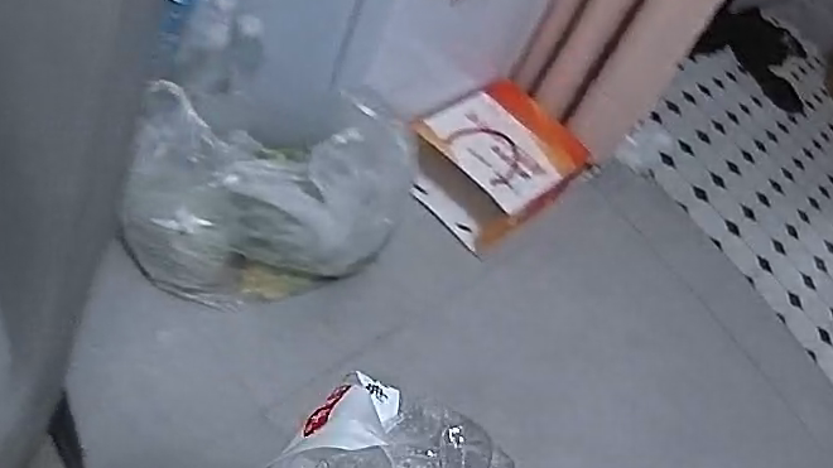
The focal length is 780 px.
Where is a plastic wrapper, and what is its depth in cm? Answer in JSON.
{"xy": [232, 218], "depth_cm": 91.2}
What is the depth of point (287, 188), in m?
0.886
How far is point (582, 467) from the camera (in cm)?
102.0
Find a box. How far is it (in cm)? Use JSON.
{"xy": [499, 155], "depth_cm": 114.7}
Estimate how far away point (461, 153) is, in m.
1.125
